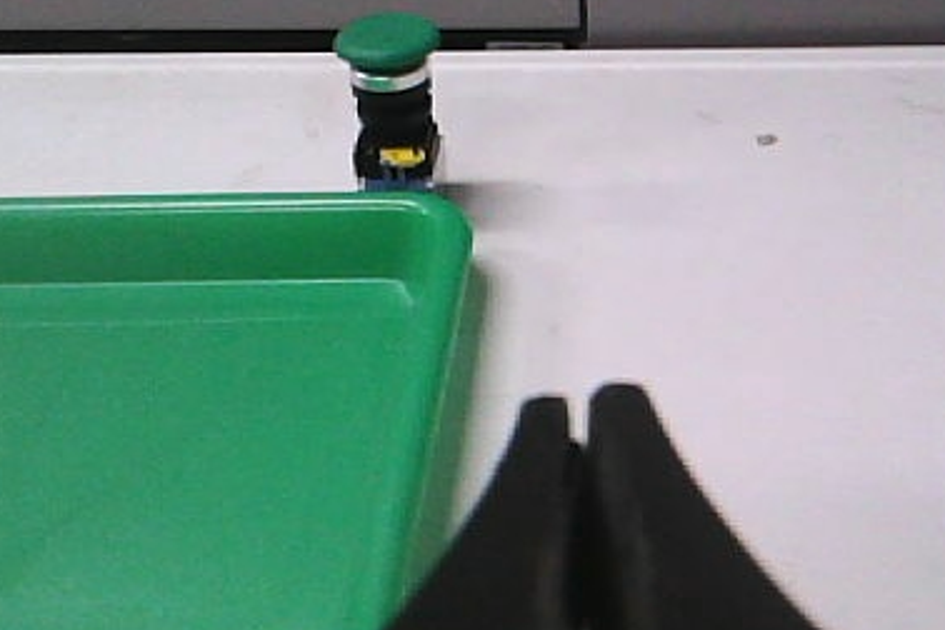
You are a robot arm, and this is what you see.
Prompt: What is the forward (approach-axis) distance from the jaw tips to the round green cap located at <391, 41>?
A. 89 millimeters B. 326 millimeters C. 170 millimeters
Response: B

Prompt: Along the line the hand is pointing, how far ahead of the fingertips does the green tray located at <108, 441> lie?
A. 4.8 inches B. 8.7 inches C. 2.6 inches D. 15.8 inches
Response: B

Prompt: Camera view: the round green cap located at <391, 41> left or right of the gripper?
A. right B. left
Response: B

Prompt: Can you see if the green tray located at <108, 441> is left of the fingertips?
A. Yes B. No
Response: A

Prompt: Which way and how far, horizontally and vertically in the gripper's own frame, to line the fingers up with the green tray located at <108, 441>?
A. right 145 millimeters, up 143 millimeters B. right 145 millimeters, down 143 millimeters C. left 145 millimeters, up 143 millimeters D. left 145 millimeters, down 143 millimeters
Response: D

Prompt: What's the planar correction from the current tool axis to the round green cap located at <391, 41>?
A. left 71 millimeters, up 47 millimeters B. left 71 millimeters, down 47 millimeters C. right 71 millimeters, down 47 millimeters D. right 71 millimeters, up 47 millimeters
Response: B

